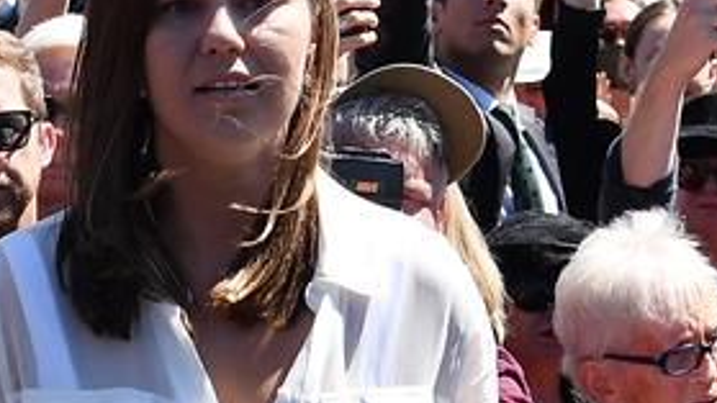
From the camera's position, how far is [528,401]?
16.7 feet

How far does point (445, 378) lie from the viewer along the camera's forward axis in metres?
3.26

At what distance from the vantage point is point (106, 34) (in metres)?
3.25

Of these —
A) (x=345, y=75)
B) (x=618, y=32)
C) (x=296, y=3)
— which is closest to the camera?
(x=296, y=3)

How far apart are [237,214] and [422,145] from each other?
2237mm

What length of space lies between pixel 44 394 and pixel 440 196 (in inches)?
96.2

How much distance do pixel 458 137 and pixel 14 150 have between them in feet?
3.03

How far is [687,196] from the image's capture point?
7369mm

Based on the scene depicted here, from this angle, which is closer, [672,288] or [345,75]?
[672,288]

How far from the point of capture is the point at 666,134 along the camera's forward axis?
259 inches

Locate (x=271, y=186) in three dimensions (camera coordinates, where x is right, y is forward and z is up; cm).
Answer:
(-10, 326, 2)

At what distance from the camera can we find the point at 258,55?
3.19 m

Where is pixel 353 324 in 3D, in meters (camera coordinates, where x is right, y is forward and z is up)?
(-0.01, 3.22, -0.14)

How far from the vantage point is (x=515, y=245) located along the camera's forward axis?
5874mm

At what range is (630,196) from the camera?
662cm

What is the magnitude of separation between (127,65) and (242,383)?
39cm

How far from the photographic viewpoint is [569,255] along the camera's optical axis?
5.83 m

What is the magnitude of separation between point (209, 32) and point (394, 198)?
177cm

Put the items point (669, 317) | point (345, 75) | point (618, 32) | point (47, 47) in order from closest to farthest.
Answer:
point (669, 317)
point (47, 47)
point (345, 75)
point (618, 32)

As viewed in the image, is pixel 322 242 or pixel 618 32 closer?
pixel 322 242

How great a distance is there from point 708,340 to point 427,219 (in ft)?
1.89

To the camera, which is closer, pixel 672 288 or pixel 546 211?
pixel 672 288

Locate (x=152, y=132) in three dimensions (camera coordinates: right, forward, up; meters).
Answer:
(-0.24, 3.29, 0.08)
